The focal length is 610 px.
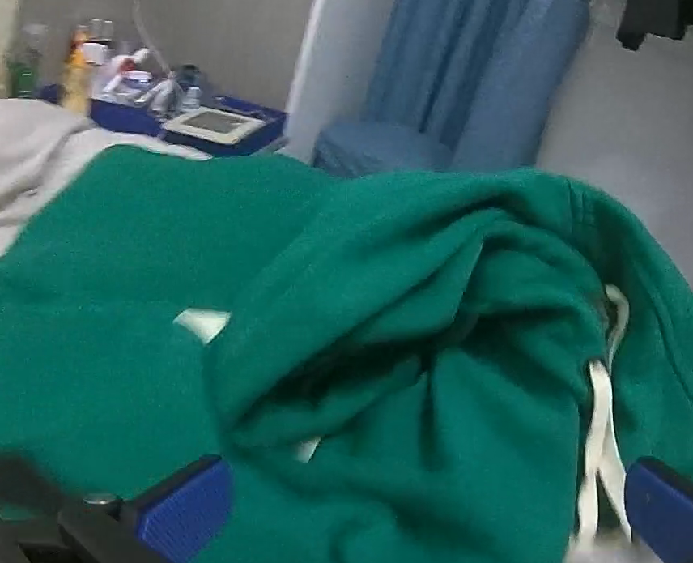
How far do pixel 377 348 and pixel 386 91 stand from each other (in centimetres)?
180.6

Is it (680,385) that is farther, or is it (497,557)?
(680,385)

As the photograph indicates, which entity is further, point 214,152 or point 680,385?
point 214,152

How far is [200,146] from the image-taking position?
0.99 meters

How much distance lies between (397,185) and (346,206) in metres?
0.03

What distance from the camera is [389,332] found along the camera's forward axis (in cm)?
28.1

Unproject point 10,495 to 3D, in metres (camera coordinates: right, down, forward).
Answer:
(-0.157, 0.092, 0.235)

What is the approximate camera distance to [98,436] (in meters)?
0.24

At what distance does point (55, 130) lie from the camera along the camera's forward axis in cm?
54.8

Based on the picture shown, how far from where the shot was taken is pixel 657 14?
992 mm

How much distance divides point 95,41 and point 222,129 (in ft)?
1.33

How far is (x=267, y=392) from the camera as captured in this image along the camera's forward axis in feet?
0.93

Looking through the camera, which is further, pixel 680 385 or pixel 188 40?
pixel 188 40

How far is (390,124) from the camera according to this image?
182.0 centimetres

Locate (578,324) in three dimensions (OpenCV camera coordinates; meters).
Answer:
(0.122, 0.022, 0.303)

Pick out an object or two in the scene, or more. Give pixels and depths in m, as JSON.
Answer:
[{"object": "crumpled hoodie", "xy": [352, 331], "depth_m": 0.273}]

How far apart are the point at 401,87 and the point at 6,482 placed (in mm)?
1933

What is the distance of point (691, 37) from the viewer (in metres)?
1.74
